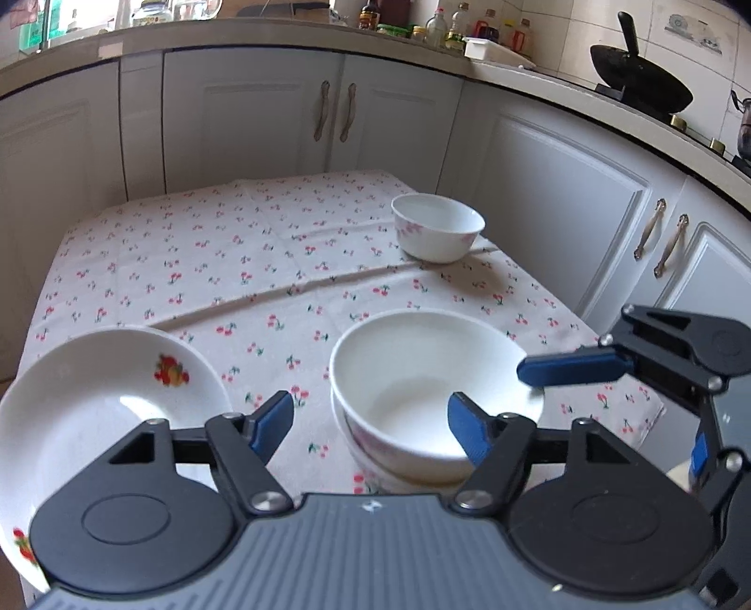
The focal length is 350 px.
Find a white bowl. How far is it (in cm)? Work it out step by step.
Position in the image: (439, 238)
Edge pixels: (394, 219), (475, 238)
Size in the image = sqrt((475 - 394)^2 + (238 - 219)^2) = 83 px
True size ≈ 9.0 cm
Distance from the camera = focal length * true size / size in the image = 350 * 9.0 / 83 = 38.0 cm
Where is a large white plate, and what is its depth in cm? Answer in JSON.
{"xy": [105, 382], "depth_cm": 19.0}
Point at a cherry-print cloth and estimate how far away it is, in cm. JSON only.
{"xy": [259, 274], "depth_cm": 33.5}
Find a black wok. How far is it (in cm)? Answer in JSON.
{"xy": [622, 68], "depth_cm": 51.3}
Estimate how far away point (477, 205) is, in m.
0.913
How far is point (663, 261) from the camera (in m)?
0.497
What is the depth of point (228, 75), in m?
0.523
